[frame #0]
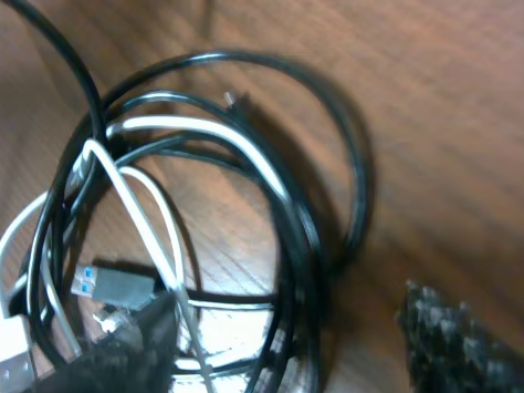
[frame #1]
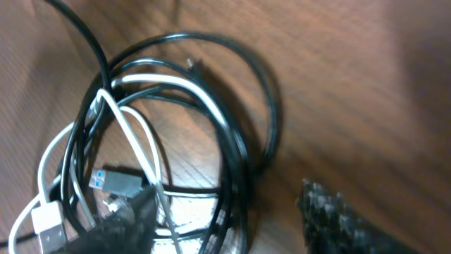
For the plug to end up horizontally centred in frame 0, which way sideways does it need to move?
right
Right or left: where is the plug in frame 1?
left
